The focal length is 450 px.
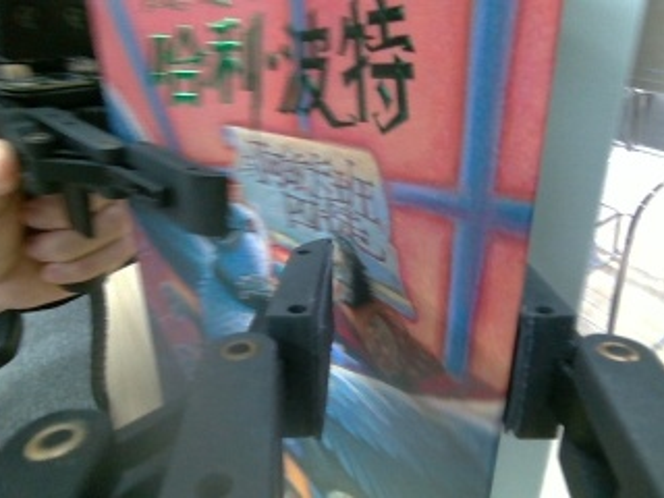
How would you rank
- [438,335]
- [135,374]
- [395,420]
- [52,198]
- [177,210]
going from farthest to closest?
[135,374] → [52,198] → [177,210] → [395,420] → [438,335]

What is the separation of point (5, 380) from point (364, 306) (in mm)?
1804

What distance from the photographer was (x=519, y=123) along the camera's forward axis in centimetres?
8.7

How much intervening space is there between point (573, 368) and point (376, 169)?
2.57 inches

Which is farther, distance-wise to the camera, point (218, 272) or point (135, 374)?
point (135, 374)

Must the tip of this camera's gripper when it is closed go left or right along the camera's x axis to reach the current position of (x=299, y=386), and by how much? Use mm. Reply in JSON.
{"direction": "left", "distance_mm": 22}

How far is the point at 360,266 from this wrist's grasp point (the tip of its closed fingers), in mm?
16

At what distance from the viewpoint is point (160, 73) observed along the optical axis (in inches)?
6.42

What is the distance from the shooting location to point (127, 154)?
164mm

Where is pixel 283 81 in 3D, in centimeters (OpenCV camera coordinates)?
(-1.3, -4.7, 12.8)

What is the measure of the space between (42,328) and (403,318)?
1.930 meters

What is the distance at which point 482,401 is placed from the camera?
112 millimetres

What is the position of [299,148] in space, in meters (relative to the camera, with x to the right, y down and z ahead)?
(-0.009, -0.029, 0.131)

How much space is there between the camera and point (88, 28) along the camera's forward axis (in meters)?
0.208

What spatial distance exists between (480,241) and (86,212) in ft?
0.504

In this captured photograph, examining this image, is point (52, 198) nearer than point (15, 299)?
Yes

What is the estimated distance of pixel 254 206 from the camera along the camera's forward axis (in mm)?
152

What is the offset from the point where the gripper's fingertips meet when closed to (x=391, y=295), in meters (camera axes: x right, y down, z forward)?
(0.001, 0.004, 0.012)

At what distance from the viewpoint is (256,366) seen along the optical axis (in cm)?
7.0

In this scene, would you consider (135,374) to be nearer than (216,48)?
No

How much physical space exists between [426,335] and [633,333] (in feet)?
0.886

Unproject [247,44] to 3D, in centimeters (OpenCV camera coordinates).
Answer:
(-2.4, -5.9, 13.2)

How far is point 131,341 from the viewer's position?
43.7cm

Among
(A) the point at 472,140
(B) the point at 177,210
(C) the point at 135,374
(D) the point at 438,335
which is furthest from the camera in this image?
(C) the point at 135,374

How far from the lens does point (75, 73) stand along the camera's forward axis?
0.690 ft

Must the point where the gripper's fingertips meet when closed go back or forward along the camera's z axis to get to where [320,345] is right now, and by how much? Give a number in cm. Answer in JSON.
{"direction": "back", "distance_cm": 2.8}

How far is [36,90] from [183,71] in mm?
77
